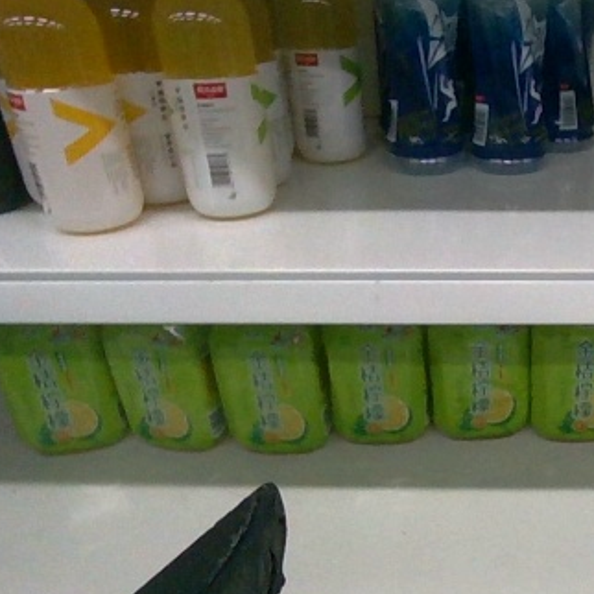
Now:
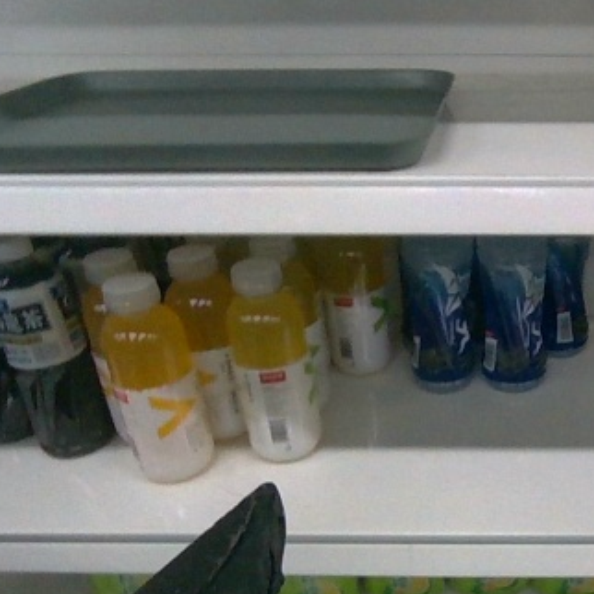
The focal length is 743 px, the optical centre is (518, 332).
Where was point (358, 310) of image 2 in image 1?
[325, 72]
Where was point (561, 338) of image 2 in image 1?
[564, 124]
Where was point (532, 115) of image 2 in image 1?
out of view
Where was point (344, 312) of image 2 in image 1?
[307, 74]
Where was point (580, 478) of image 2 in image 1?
[589, 233]
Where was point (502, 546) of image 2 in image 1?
[493, 285]
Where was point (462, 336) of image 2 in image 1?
[447, 100]
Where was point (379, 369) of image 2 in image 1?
[351, 158]
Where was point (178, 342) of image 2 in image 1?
[90, 41]
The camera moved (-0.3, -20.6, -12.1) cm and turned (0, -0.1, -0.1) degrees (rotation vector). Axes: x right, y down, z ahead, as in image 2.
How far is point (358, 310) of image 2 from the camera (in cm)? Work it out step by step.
In image 1: (325, 72)
Lens distortion: small
With the camera's turn undone = (325, 72) rotated by (0, 0.1, 0.1) degrees = (327, 72)
Parallax in y = 72 - 310 = -238 px
Pixels from centre = 72 - 332 = -260 px
Depth = (focal length * move down - pixels from centre * move ahead) / parallax = (743 * (-20.6) - (-260) * (-12.1)) / (-238) = (-15305.8 - 3146) / (-238) = -18451.8 / (-238) = 77.5 cm
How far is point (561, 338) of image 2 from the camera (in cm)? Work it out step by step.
In image 1: (564, 124)
Lens distortion: small
With the camera's turn undone = (564, 124) rotated by (0, 0.1, 0.1) degrees = (566, 124)
Parallax in y = 124 - 338 = -214 px
Pixels from centre = 124 - 332 = -208 px
Depth = (focal length * move down - pixels from centre * move ahead) / parallax = (743 * (-20.6) - (-208) * (-12.1)) / (-214) = (-15305.8 - 2516.8) / (-214) = -17822.6 / (-214) = 83.3 cm
